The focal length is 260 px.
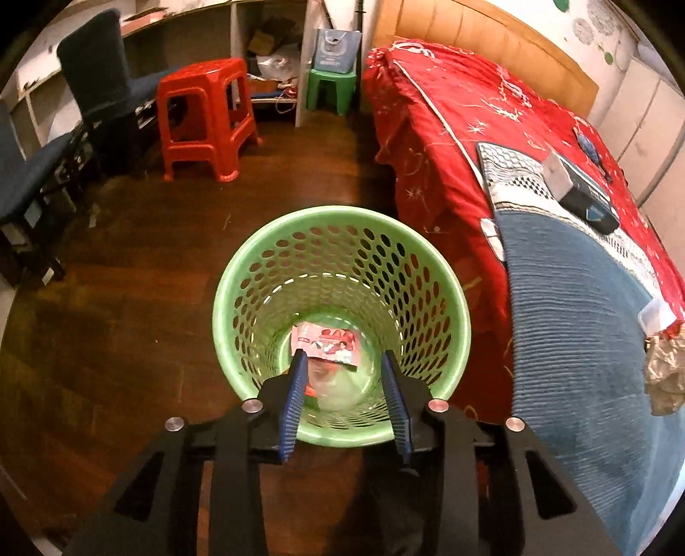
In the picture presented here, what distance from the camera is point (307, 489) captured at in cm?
48.3

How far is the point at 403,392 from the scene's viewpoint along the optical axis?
0.086 metres

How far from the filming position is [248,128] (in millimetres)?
919

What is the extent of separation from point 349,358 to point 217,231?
2.061ft

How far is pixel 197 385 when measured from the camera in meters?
0.557

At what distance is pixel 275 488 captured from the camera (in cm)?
47.1

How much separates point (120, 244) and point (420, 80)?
113.5cm

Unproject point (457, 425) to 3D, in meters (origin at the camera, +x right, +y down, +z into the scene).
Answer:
(0.033, 0.039, 0.064)

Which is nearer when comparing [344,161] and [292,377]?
[292,377]

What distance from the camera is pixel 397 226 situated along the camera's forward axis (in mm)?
318

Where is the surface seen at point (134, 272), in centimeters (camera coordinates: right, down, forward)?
(-68.0, -6.2, 67.0)

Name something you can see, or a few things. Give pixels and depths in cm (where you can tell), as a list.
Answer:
- green basket (342, 274): 43.0 cm
- red wrapper (327, 344): 46.0 cm
- clear tray (342, 385)

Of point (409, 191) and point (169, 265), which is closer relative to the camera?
point (409, 191)

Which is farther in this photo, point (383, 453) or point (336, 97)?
point (336, 97)

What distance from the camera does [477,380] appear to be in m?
0.255

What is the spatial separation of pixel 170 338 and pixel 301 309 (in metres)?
0.424

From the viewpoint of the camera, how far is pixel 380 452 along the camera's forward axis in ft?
1.744

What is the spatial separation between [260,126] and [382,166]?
68.8 centimetres
